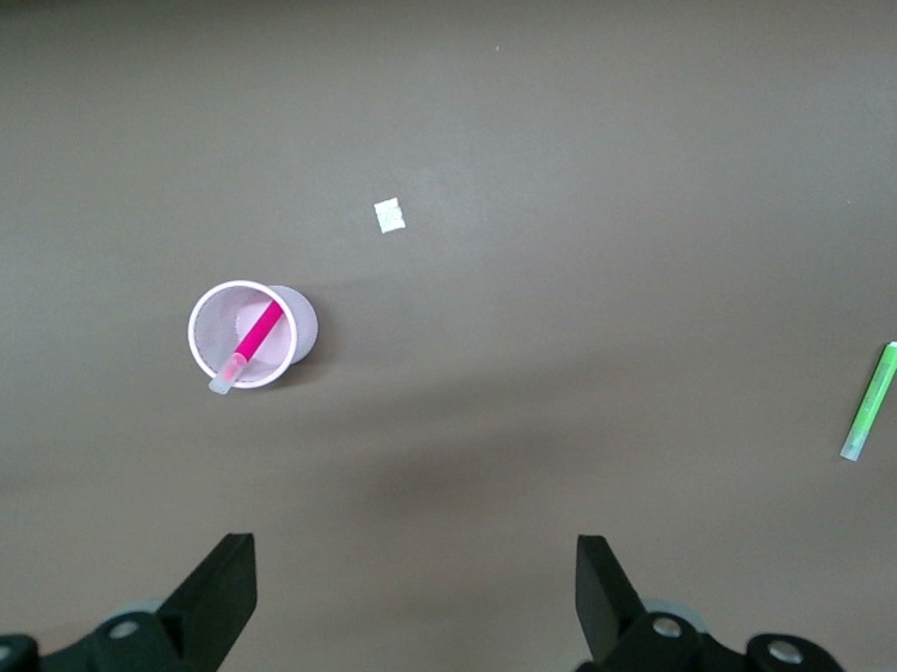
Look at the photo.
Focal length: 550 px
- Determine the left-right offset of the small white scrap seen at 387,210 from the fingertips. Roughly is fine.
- Left by 5 centimetres
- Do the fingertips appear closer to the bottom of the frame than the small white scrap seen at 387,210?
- Yes
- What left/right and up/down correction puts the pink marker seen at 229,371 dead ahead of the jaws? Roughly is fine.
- Left by 17 centimetres / up by 1 centimetre
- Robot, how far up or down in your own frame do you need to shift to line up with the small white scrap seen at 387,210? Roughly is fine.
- Up by 16 centimetres
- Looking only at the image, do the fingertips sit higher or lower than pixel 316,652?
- Higher
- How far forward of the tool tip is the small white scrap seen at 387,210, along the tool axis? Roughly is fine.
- 38 centimetres
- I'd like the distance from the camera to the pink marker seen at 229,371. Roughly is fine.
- 44 centimetres
